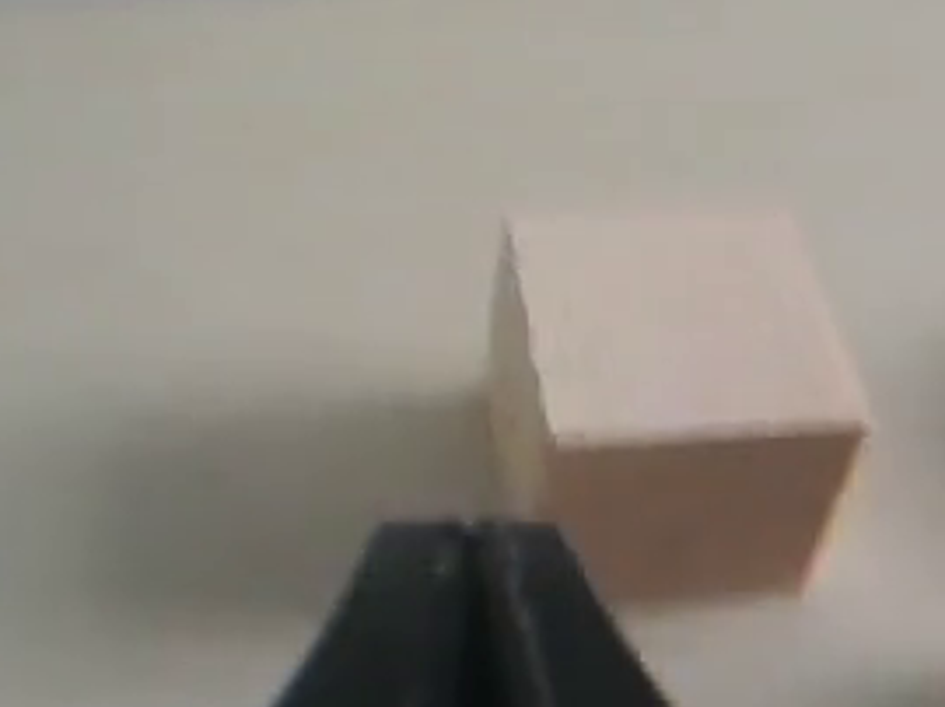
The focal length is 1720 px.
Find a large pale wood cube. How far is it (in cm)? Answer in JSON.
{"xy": [677, 411], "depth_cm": 41.2}
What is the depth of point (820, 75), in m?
0.636
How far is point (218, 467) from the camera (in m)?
0.487
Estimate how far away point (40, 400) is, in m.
0.502
